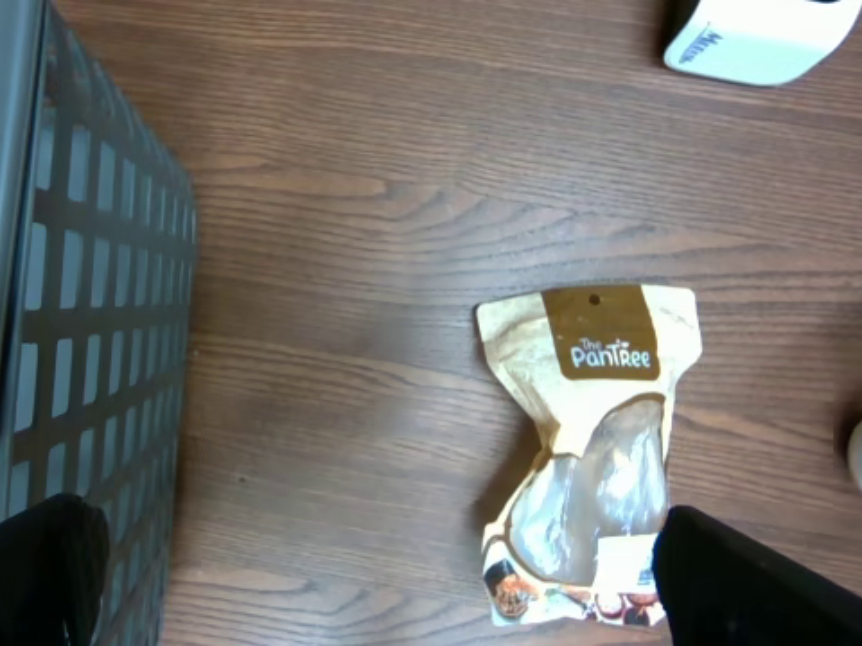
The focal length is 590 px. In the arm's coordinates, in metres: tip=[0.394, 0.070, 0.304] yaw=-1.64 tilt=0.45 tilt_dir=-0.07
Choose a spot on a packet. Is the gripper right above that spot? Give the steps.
Packet: at (591, 347)
Going straight down, the gripper lands at: (374, 369)
Gap right in the image ~ 0.139 m
Gap up in the image ~ 0.018 m
Image right, in the arm's axes = (cos(yaw), sin(yaw)) = (cos(-1.64), sin(-1.64)) = (-0.069, -0.998)
Image up, in the arm's axes = (-sin(yaw), cos(yaw)) = (0.998, -0.069)
Move = gap right * image right + gap up * image up = 0.139 * (-0.069, -0.998) + 0.018 * (0.998, -0.069) = (0.008, -0.140) m
Target = tip + move = (0.394, 0.070) + (0.008, -0.140) = (0.402, -0.070) m
Distance to move = sqrt(0.008**2 + (-0.140)**2) = 0.140 m
Lined up (within 0.02 m)? 0.140 >= 0.02, so no
